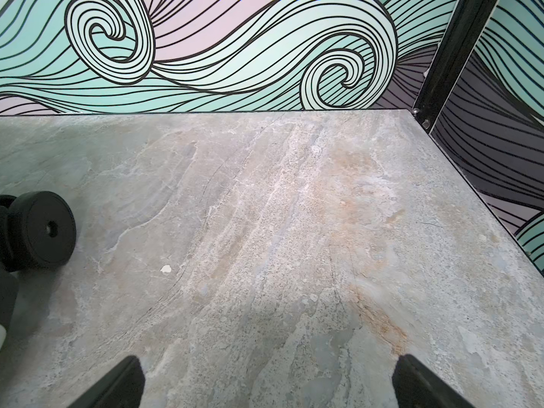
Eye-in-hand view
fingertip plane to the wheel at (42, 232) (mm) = 104
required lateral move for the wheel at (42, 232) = left
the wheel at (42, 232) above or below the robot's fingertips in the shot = above
